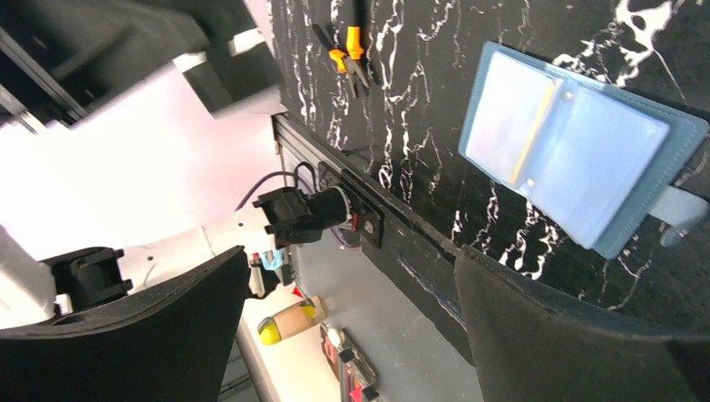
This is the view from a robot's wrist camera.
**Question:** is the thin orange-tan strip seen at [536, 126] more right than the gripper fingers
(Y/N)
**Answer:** Y

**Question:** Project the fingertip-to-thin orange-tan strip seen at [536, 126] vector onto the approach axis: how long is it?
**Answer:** 0.132m

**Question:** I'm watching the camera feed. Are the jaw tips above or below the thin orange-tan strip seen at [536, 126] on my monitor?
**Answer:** below

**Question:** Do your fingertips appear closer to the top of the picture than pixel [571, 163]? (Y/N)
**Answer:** N

